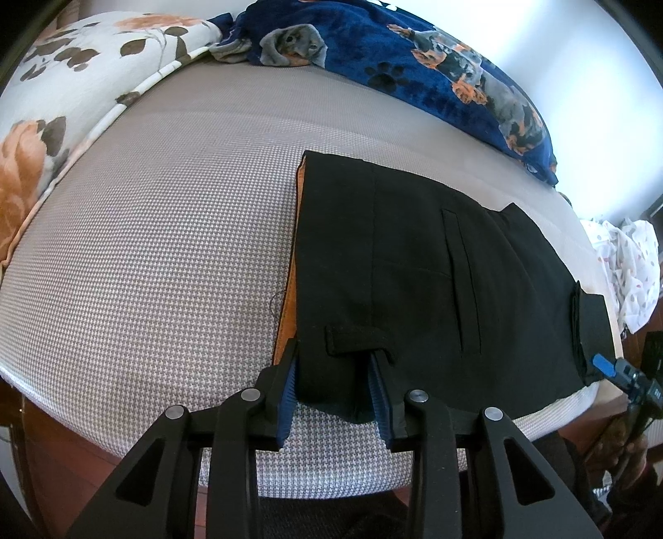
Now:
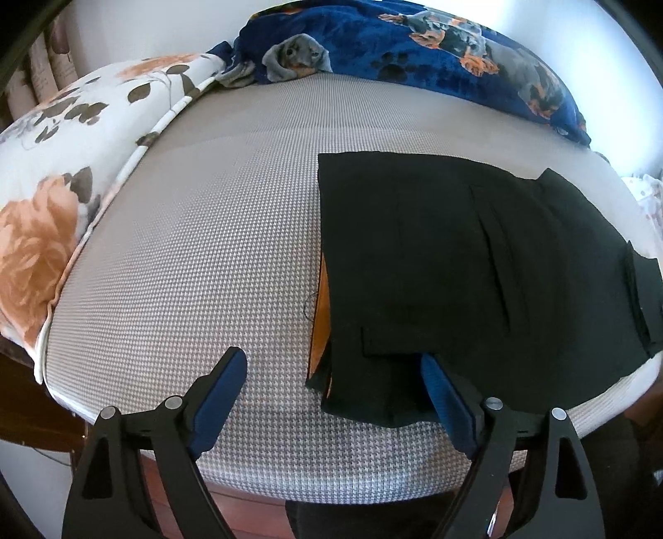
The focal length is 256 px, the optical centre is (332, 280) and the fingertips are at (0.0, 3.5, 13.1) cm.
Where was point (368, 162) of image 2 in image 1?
[351, 169]
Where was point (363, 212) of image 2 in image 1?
[340, 218]
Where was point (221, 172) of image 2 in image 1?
[199, 148]
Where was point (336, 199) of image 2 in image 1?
[316, 199]
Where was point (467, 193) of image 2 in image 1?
[438, 215]
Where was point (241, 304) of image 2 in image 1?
[206, 292]
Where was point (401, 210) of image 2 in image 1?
[375, 223]
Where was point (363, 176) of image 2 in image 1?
[344, 183]
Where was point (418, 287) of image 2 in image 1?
[383, 299]
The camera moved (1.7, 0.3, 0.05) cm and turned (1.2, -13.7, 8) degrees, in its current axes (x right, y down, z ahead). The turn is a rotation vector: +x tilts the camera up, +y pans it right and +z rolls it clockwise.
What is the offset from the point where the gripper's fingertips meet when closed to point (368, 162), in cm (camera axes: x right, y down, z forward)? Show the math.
In image 1: (351, 169)
Lens distortion: too large to triangulate
Estimated depth ≈ 16.0 cm
Right of the camera ≈ 2.4 cm
Down from the camera ≈ -8.1 cm
From the fingertips = (right, down, depth) − fingertips = (2.4, -8.1, 16.0) − (0.0, 3.5, 13.1) = (2.4, -11.6, 2.9) cm
Between the fingers? no
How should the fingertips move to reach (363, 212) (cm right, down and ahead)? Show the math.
In image 1: (340, 218)
Lens distortion: small
Corrected for the turn = (340, 218) rotated by (-1.2, 13.7, -8) degrees = (394, 217)
Disparity in x = 394 − 363 = 31 px
Pixels from centre = 394 − 332 = 62 px
Depth = (focal length × move right − pixels from centre × move ahead) ÷ disparity = (256 × 1.7 − 62 × 0.05) ÷ 31 = (435.2 − 3.1) ÷ 31 = 432.1 ÷ 31 = 13.9 cm
Right of the camera = (x − centre x) × depth ÷ focal length = (363 − 332) × 13.9 ÷ 256 = 1.7 cm
Down from the camera = (y − centre y) × depth ÷ focal length = (212 − 280) × 13.9 ÷ 256 = -3.7 cm
From the fingertips = (right, down, depth) − fingertips = (1.7, -3.7, 13.9) − (0.0, 3.5, 13.1) = (1.7, -7.2, 0.8) cm
Between the fingers? no
